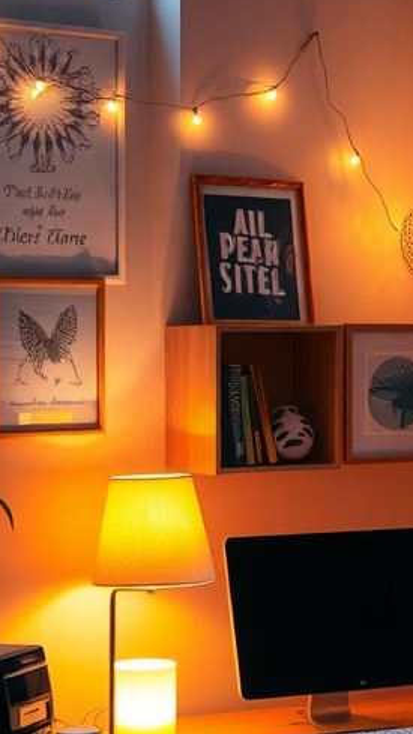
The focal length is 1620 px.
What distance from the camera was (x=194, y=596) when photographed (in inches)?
159

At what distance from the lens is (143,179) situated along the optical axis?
397 centimetres

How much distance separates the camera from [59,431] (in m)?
3.80

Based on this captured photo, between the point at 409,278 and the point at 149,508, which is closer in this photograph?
the point at 149,508

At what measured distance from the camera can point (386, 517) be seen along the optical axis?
4.33m

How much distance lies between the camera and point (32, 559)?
3.77 metres

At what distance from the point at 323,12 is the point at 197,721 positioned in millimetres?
1822

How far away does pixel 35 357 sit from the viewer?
376cm

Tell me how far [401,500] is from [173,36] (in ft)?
4.48

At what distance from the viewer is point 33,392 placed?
375 centimetres

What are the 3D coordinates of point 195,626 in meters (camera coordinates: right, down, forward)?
(-0.03, 0.65, 4.03)

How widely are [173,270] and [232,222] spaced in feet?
0.62

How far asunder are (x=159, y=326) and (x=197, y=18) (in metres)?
0.76

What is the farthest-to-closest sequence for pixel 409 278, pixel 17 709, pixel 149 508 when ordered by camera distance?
pixel 409 278
pixel 149 508
pixel 17 709

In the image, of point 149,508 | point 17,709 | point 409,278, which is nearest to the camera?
point 17,709

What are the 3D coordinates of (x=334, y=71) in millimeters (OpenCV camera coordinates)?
(332, -768, 4216)

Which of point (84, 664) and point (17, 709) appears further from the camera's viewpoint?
point (84, 664)

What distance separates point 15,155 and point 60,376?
52 cm

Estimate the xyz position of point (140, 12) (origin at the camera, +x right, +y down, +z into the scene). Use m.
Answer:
(-0.16, -0.87, 4.02)

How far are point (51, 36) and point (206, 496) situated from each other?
1.17 m

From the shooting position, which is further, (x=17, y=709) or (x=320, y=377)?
(x=320, y=377)

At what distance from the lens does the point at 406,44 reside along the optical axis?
4.35m

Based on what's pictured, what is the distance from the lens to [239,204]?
4.02 meters
